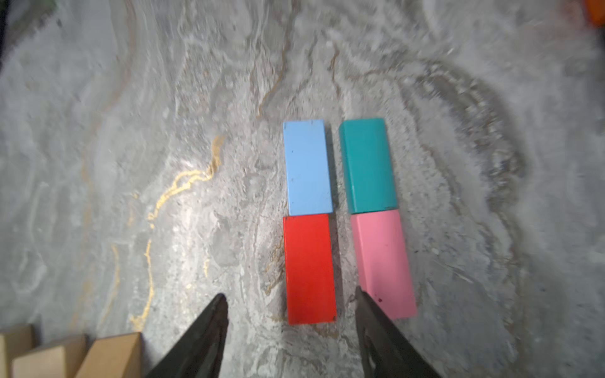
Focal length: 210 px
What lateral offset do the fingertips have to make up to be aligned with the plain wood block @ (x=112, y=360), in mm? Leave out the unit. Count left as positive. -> 103
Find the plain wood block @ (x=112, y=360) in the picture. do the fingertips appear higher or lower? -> higher
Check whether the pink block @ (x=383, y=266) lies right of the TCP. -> yes
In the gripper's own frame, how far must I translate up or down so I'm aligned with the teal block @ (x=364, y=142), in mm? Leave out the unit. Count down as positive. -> -48
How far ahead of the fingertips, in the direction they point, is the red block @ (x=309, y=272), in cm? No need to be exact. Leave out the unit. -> 3
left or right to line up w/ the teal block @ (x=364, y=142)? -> right
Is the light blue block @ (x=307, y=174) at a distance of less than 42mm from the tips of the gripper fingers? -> no
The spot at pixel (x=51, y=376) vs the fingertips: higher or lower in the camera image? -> lower
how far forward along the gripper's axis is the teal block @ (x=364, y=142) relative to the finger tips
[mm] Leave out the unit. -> 77
